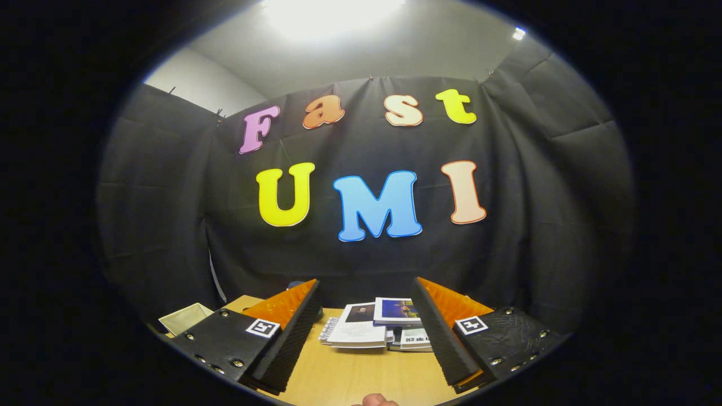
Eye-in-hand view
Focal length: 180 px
Depth-wise, which is further back, point (481, 290) or point (249, 149)? point (249, 149)
How far off is point (238, 233) from whoever took this picture? approx. 0.846 meters
How far is point (212, 252) from me, looking through this camera? approx. 0.880 meters
